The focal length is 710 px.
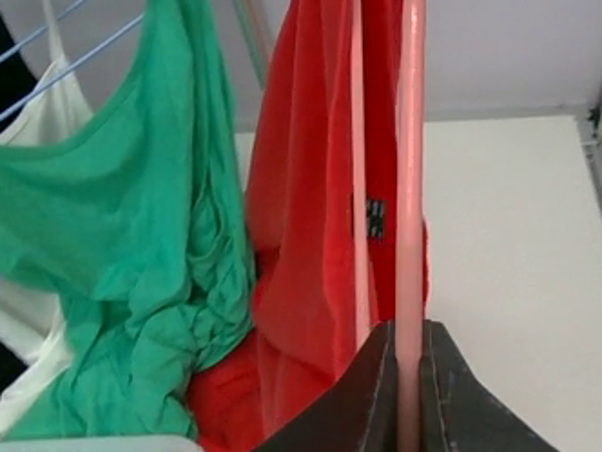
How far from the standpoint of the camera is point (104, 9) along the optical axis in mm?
833

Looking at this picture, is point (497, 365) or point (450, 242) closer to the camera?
point (497, 365)

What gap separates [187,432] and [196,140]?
25.9cm

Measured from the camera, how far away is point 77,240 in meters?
0.64

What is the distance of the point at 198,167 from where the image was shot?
666mm

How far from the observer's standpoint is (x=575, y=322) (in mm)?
697

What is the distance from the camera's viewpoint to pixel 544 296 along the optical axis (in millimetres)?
721

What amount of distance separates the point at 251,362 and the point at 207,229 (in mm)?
136

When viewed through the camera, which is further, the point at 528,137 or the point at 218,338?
the point at 528,137

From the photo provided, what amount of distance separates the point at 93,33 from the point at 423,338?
32.05 inches

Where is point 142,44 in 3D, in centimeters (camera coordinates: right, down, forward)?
(-12.7, -14.8, 61.1)

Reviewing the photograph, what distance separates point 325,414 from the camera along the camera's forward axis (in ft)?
0.30

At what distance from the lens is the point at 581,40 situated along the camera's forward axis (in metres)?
0.83

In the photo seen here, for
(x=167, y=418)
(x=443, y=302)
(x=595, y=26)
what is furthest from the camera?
(x=595, y=26)

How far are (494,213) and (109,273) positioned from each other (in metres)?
0.42

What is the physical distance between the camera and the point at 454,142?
877 mm

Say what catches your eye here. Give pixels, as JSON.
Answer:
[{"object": "pink hanger", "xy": [412, 137]}]

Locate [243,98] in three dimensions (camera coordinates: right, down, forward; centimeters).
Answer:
(-6.9, -16.0, 92.6)
